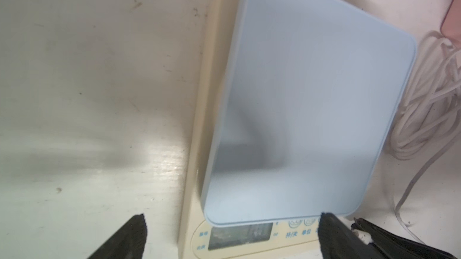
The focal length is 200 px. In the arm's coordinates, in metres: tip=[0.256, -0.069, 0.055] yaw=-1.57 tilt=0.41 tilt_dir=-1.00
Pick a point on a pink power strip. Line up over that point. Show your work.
Pink power strip: pixel (457, 25)
Spot straight below the gripper: (224, 200)
Gap right in the image ≈ 0.220 m
Gap up in the image ≈ 0.097 m
Image right, in the arm's axes = (cos(yaw), sin(yaw)) = (cos(-1.57), sin(-1.57)) = (0.001, -1.000)
Image up, in the arm's axes = (-sin(yaw), cos(yaw)) = (1.000, 0.001)
Move = gap right · image right + gap up · image up = 0.220 · (0.001, -1.000) + 0.097 · (1.000, 0.001) = (0.097, -0.220) m
New position = tip + move = (0.256, -0.069) + (0.097, -0.220) = (0.353, -0.289) m
Length of the move = √(0.097² + (-0.220)²) = 0.240 m
Lined up already (within 0.02 m)? 0.240 ≥ 0.02, so no
